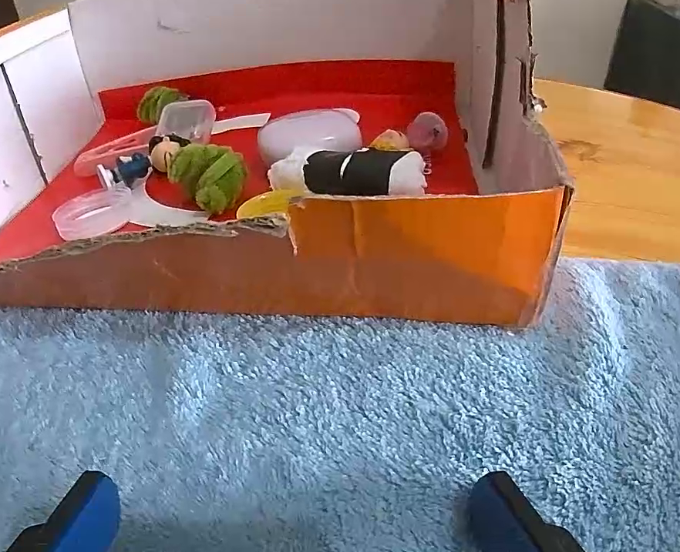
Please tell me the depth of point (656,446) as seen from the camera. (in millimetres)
113 mm

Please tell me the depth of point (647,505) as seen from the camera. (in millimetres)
100 mm

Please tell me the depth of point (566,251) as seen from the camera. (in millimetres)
189 mm

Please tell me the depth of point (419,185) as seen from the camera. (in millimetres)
179 mm

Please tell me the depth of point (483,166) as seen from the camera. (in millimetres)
228 mm

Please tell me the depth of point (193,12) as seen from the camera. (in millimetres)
276 mm

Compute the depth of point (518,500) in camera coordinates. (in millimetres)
89 mm

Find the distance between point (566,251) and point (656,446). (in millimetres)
97 mm

